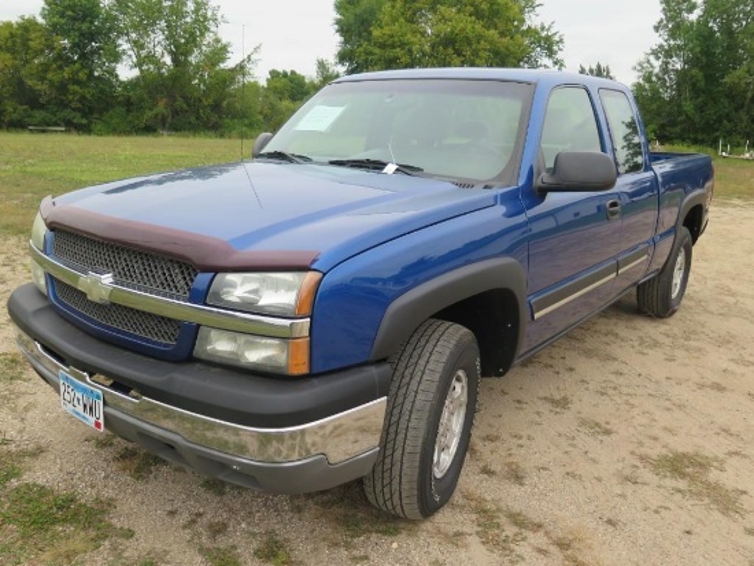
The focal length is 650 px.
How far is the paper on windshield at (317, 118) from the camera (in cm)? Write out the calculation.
Opposite edges: (294, 129), (345, 107)
Real span ≈ 31.5 cm
Span in the image = √((345 - 294)² + (129 - 107)²) = 56 px
Distance from the camera = focal length · real span / span in the image = 650 · 31.5 / 56 = 365.6 cm
